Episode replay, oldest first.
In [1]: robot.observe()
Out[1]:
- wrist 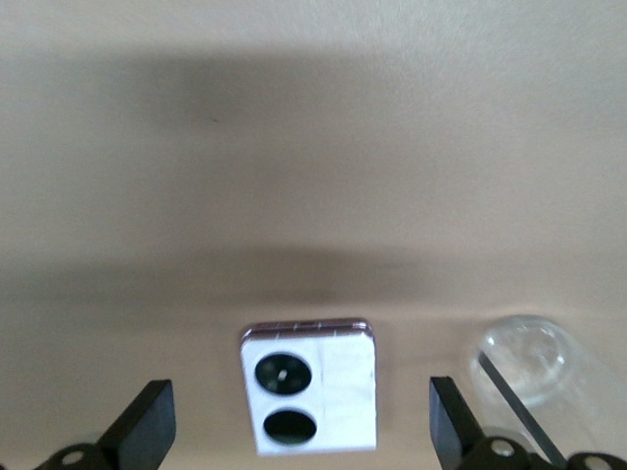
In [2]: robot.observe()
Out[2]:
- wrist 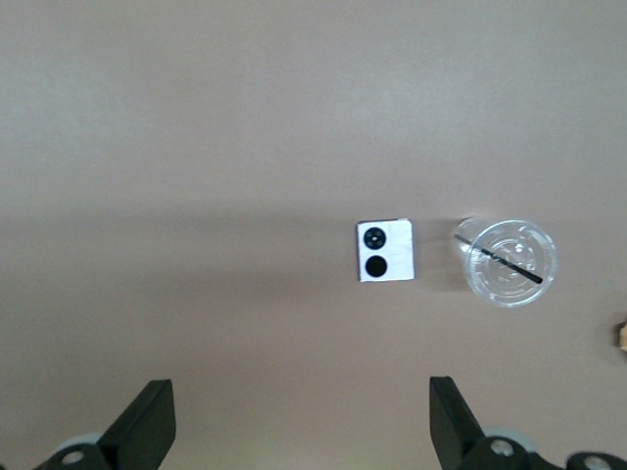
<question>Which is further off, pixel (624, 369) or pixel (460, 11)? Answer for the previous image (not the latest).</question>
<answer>Pixel (624, 369).</answer>
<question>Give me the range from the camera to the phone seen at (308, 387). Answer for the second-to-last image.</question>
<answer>Approximately 24.9 cm.</answer>
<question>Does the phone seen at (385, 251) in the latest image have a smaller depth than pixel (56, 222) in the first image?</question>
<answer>No.</answer>
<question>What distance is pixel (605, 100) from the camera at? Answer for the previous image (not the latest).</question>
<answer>Approximately 19.4 cm.</answer>
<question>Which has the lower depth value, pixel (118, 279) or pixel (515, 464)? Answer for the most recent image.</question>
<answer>Pixel (515, 464).</answer>
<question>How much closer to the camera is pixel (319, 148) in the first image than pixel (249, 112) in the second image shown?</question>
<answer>38.2 cm.</answer>
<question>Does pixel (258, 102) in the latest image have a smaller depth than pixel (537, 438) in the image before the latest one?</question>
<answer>No.</answer>
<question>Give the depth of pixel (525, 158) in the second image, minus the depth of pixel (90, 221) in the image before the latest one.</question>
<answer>34.7 cm.</answer>
